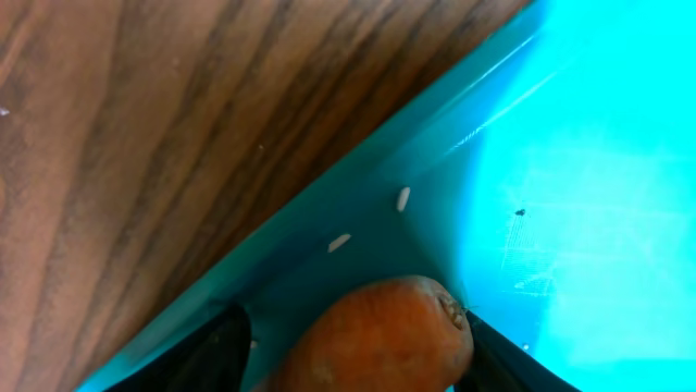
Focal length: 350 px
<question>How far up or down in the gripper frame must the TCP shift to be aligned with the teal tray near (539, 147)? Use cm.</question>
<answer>The gripper should go 4.7 centimeters up.</answer>
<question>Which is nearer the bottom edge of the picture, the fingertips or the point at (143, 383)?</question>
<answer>The point at (143, 383) is closer to the bottom edge than the fingertips.</answer>
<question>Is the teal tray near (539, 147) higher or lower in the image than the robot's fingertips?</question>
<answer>The teal tray near (539, 147) is higher in the image.</answer>
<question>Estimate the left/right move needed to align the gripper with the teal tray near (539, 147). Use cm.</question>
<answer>Just about 4.4 centimeters to the right.</answer>
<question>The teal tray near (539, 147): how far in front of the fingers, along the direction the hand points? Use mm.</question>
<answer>The teal tray near (539, 147) is 6 millimeters ahead.</answer>
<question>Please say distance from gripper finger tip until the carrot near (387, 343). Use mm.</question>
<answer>Close to 24 millimeters.</answer>
